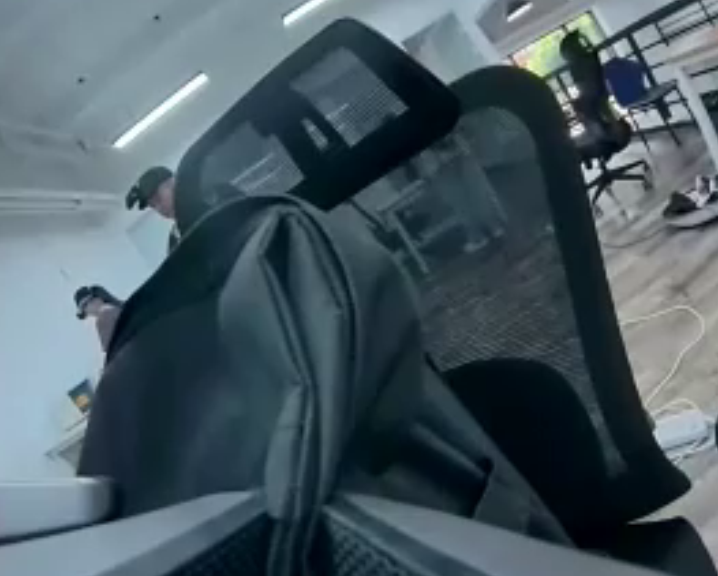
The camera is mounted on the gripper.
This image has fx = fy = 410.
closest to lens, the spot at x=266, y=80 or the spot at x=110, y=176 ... spot at x=266, y=80
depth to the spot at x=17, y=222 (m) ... 3.30
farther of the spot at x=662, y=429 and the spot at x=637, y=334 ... spot at x=637, y=334
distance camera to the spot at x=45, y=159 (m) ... 3.62
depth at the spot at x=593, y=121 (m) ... 2.58
